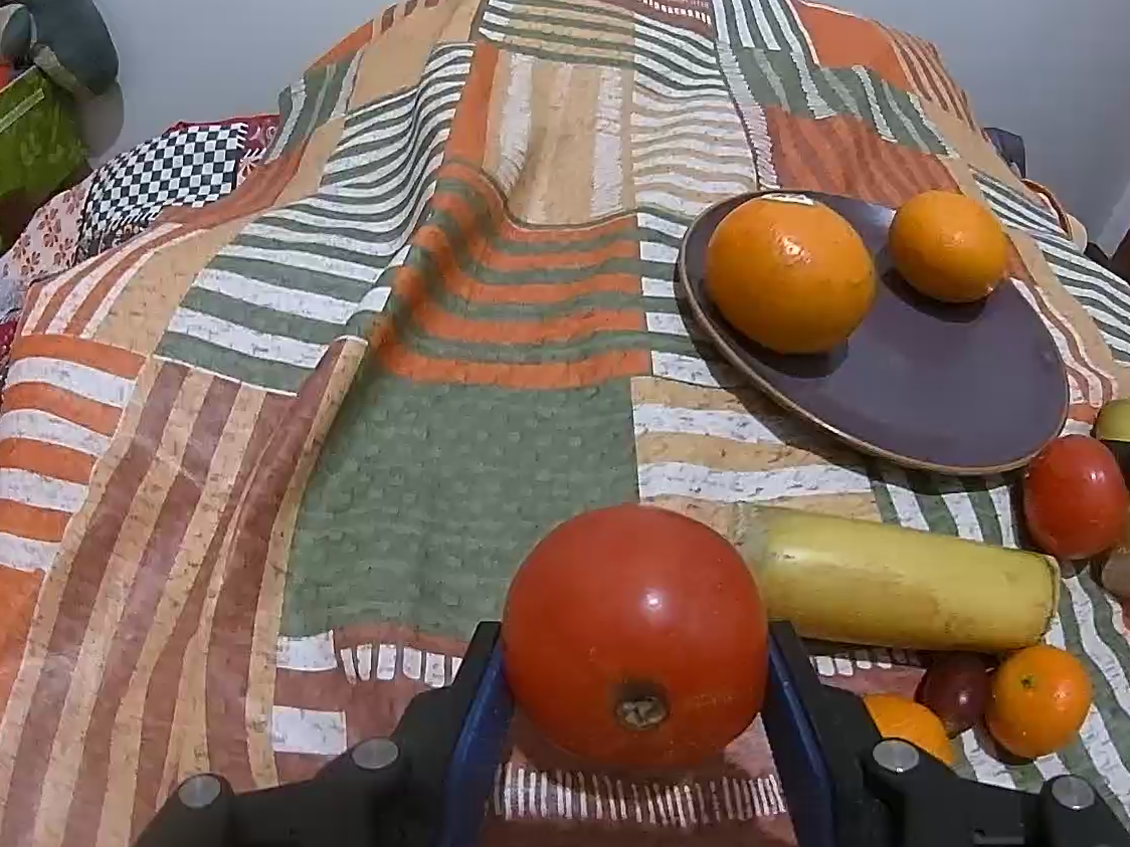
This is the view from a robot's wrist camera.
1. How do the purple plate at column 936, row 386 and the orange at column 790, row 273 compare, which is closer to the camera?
The nearer one is the orange.
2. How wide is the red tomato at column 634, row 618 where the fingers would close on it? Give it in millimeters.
Maybe 45mm.
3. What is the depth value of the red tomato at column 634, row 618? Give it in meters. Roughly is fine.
It's roughly 0.09m from the lens.
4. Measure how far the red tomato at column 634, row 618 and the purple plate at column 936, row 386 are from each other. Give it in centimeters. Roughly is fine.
21cm or so.
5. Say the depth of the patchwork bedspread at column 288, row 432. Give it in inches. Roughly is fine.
I'd say 7in.
